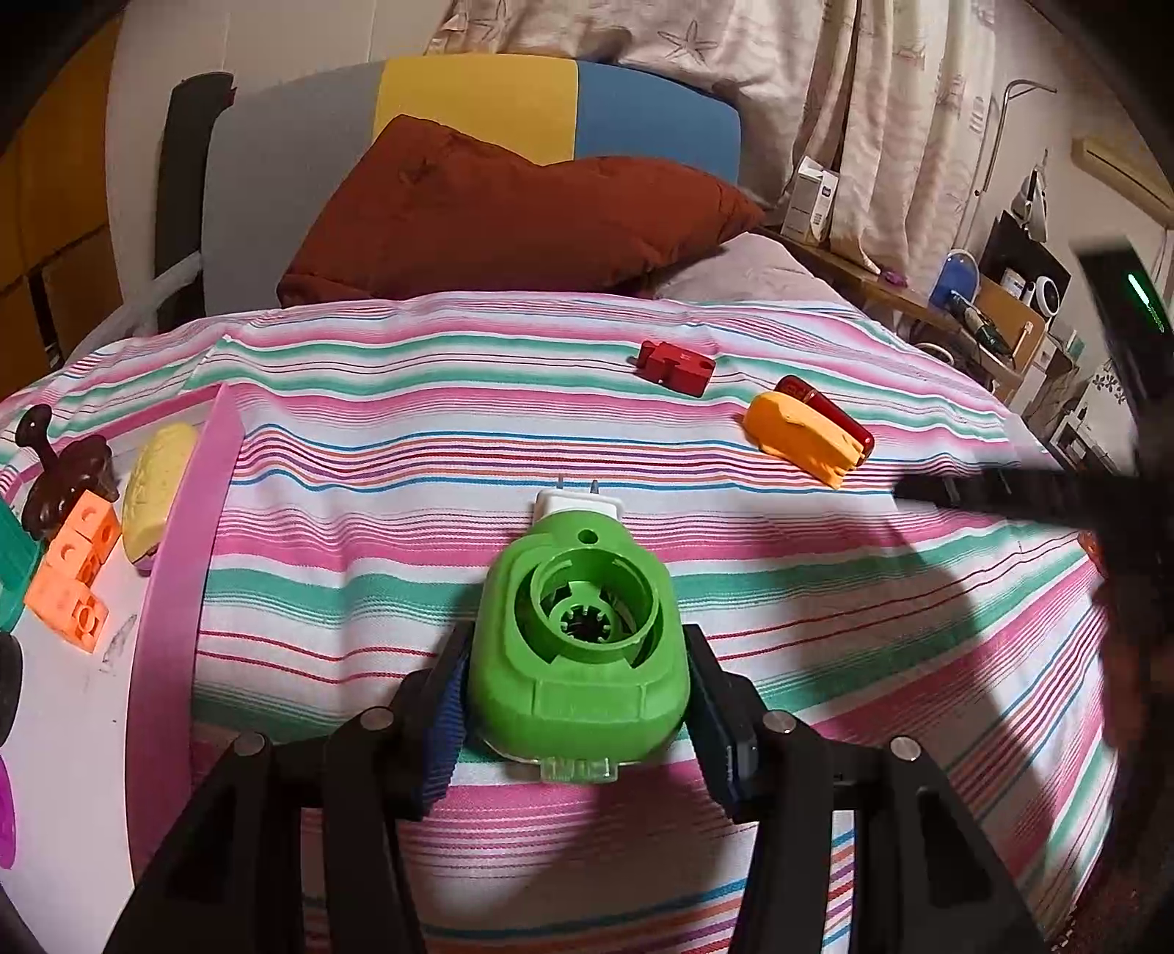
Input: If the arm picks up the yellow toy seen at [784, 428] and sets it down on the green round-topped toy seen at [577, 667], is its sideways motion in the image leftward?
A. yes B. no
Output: A
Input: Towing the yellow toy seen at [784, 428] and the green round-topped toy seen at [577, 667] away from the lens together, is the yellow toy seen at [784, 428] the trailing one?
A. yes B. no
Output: B
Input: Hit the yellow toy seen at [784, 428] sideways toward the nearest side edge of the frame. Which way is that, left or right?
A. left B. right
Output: B
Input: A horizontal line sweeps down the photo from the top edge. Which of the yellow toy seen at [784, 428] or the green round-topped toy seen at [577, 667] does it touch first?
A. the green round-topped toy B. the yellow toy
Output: B
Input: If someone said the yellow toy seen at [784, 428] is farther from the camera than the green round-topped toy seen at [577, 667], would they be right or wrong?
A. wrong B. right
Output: B
